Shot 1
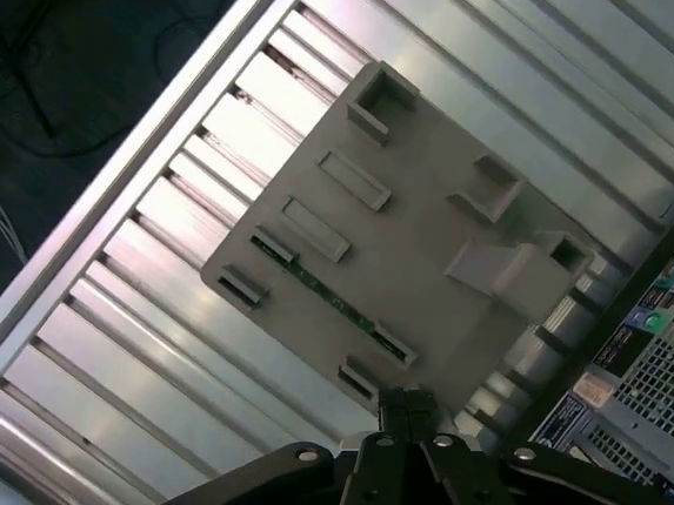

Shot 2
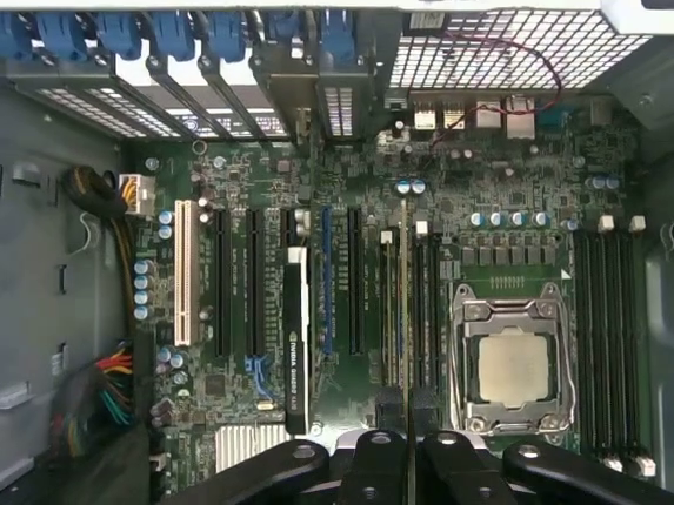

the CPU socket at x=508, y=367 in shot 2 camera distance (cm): 28.5
